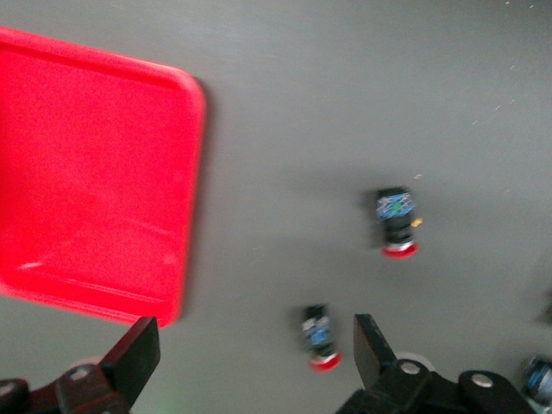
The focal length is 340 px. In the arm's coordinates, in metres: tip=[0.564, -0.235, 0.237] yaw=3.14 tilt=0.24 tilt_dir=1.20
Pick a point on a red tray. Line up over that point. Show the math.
Red tray: at (100, 127)
Spot straight below the gripper: (287, 199)
Gap right in the image: about -0.216 m
Gap up in the image: about 0.088 m
Image right, in the arm's axes = (cos(yaw), sin(yaw)) = (cos(3.14), sin(3.14)) = (-1.000, 0.002)
Image up, in the arm's axes = (-sin(yaw), cos(yaw)) = (-0.002, -1.000)
Move = gap right * image right + gap up * image up = -0.216 * (-1.000, 0.002) + 0.088 * (-0.002, -1.000) = (0.216, -0.088) m
New position = tip + move = (0.564, -0.235) + (0.216, -0.088) = (0.780, -0.323) m
Distance to move = sqrt(0.216^2 + (-0.088)^2) = 0.233 m
Lined up before the move (within 0.02 m)? 0.233 >= 0.02, so no
